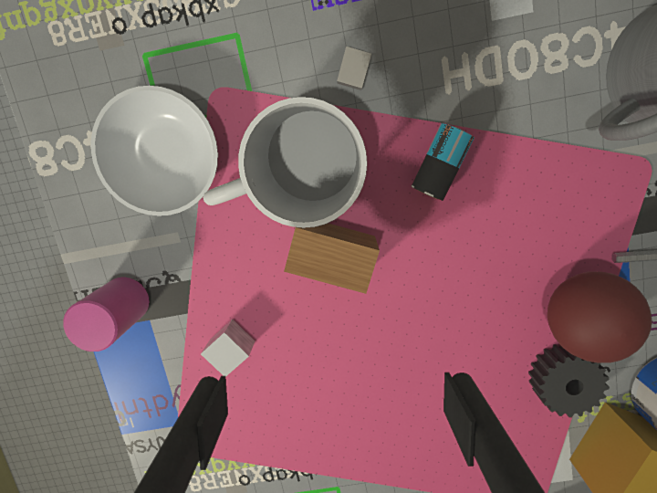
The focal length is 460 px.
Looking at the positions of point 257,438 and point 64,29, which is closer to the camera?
point 64,29

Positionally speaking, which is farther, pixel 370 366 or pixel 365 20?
pixel 370 366

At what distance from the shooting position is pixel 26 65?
1.130 ft

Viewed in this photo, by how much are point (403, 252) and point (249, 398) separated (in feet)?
0.607

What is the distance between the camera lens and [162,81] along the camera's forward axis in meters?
0.344

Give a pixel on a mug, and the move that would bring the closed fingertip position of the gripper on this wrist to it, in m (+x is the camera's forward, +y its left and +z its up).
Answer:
[298, 163], offset (0.209, 0.025, 0.108)

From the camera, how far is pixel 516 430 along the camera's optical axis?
15.89 inches

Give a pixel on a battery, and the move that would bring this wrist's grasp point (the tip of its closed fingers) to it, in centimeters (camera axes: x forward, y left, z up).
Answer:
[443,161], offset (18.5, -7.9, 10.5)

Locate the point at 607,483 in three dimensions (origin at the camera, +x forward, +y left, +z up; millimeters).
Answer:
(362, -218, -185)

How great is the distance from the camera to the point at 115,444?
151.8cm

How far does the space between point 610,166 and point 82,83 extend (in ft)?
1.320

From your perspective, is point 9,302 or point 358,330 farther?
point 9,302

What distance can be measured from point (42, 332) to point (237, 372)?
1.320 metres

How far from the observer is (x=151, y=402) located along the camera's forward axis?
408mm

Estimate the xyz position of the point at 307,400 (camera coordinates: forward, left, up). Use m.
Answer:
(0.402, 0.018, -0.134)

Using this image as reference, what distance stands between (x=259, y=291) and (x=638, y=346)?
0.912ft

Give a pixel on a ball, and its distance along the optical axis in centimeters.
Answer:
(599, 317), 31.2 centimeters

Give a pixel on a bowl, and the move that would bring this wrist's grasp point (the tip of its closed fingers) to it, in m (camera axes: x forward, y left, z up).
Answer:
(153, 151), offset (0.210, 0.135, 0.117)

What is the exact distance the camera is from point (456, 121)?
34.5cm

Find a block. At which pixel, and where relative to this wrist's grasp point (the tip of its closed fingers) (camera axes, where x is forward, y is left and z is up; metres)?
(333, 256), offset (0.180, -0.001, 0.038)

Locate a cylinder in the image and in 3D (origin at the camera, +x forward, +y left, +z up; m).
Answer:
(106, 314), at (0.327, 0.157, -0.048)

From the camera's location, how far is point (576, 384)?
0.376 metres

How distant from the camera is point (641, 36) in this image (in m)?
0.299
